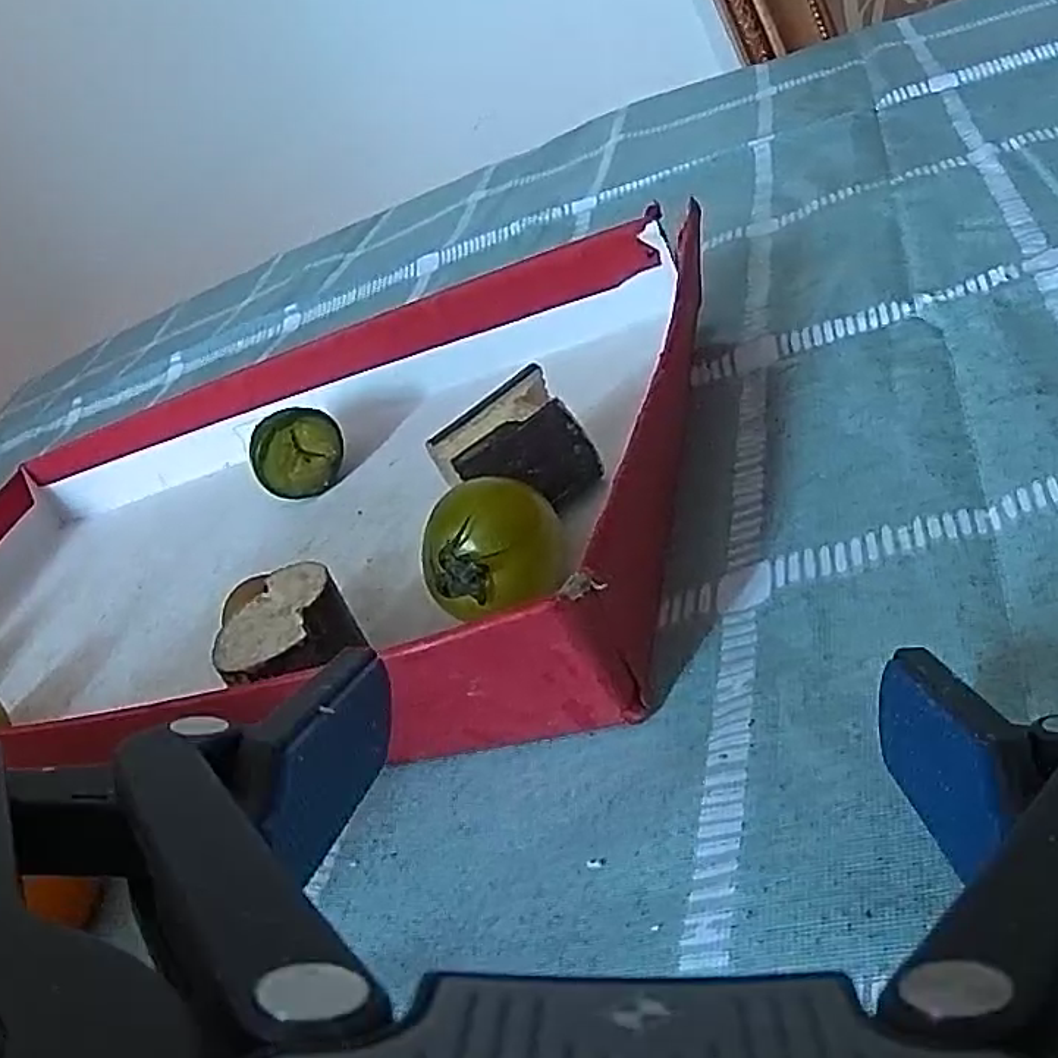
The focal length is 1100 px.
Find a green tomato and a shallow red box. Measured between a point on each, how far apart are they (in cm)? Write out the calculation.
Green tomato: pixel (496, 545), depth ≈ 23.2 cm
Shallow red box: pixel (31, 571), depth ≈ 40.8 cm
Gap across the image ≈ 22.8 cm
Depth gap = 40.8 − 23.2 = 17.6 cm
Distance = √(gap across the image² + depth gap²) = √(22.8² + 17.6²) = 28.8 cm
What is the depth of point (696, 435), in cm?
29.1
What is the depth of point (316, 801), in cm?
10.1
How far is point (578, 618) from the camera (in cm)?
19.5
